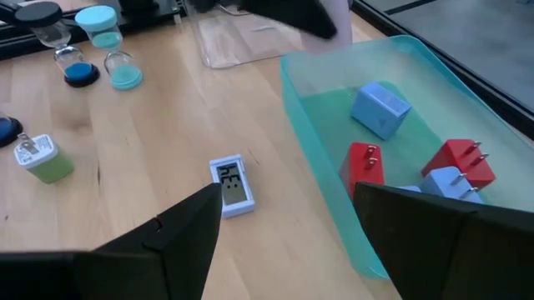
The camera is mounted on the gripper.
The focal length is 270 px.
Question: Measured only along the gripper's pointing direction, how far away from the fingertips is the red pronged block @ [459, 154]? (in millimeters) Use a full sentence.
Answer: The red pronged block @ [459, 154] lies ahead of the gripper tips, along the gripper axis, by 135 millimeters.

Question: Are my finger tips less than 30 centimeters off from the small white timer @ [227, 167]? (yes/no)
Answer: Yes.

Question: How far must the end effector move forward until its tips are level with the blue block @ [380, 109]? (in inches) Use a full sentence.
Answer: The remaining forward travel before the fingers are even with the blue block @ [380, 109] is 8.2 inches.

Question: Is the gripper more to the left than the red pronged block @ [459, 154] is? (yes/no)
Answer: Yes.

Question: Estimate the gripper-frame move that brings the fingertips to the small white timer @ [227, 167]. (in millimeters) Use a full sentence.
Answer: The TCP reaches the small white timer @ [227, 167] after a tool-frame translation of 54 millimeters left, 65 millimeters down and 172 millimeters forward.

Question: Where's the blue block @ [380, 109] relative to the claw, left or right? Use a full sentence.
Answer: To center on the blue block @ [380, 109], the arm must translate right.

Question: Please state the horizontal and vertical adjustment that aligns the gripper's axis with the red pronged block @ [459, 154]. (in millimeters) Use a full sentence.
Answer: Aligning the claw with the red pronged block @ [459, 154] in the end effector's frame takes 167 millimeters right and 36 millimeters down.

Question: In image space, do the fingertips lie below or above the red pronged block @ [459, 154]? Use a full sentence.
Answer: In the 2D image, the fingertips are below the red pronged block @ [459, 154].

